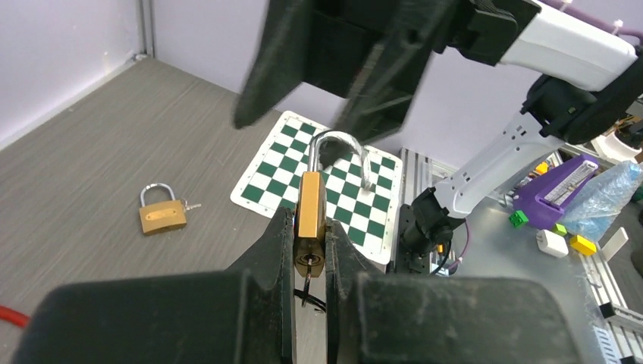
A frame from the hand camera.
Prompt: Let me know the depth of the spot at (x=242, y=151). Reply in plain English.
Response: Looks like 72.2 centimetres.

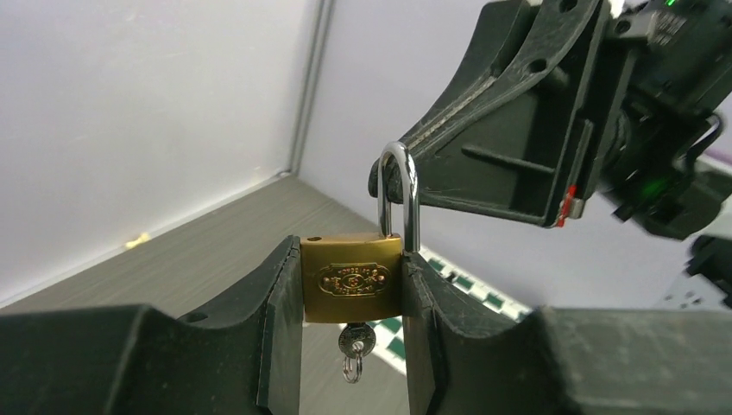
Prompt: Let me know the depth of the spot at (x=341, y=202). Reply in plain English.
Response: Looks like 98.8 centimetres.

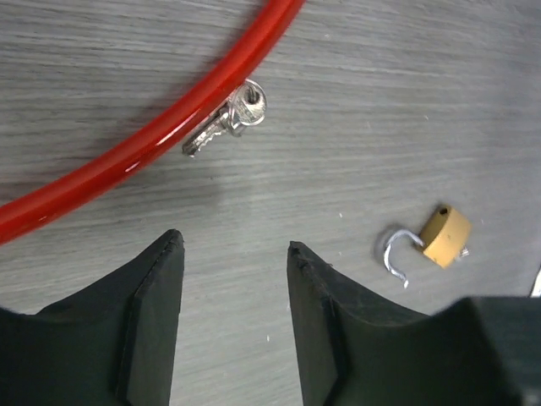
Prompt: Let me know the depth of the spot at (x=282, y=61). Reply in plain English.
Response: Looks like 16.5 centimetres.

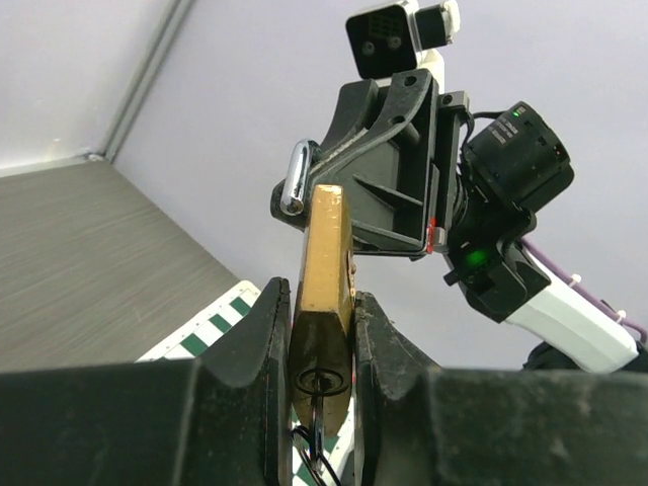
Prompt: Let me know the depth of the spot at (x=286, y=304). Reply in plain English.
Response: Looks like 12.1 centimetres.

